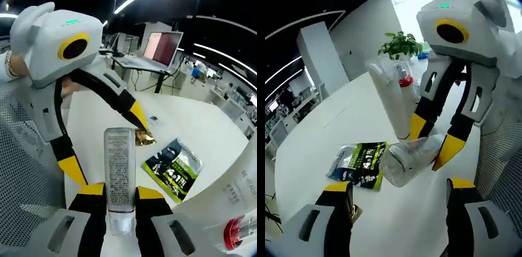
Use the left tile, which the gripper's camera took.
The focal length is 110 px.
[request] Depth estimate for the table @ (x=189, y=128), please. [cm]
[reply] 38.4 cm from the camera.
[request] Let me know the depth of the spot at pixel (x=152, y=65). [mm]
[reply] Around 554 mm.
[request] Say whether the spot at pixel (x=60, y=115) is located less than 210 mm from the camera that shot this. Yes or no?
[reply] yes
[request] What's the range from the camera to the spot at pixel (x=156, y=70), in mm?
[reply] Close to 504 mm.
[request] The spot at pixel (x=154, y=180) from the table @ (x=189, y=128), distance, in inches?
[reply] It's about 10.8 in.
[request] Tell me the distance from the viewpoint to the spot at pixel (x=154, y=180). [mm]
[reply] Close to 204 mm.
